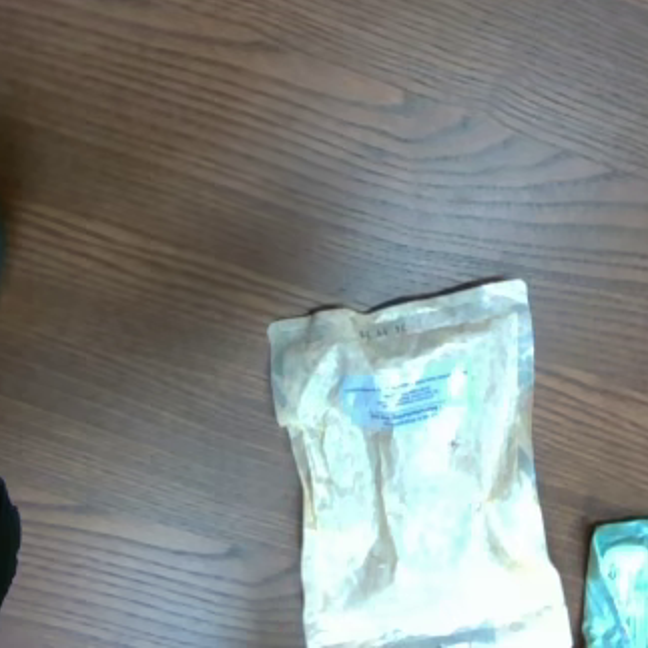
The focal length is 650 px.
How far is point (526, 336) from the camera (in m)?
0.374
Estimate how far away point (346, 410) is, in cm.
36.1
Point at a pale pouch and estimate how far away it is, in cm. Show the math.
Pixel: (404, 380)
Opposite edges: (306, 493), (533, 464)
Size in pixels = √((533 - 306)² + (493 - 464)²) = 229 px
True size ≈ 13.4 cm
Depth = focal length · true size / size in pixels = 650 · 13.4 / 229 = 38.0 cm
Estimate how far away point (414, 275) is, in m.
0.379
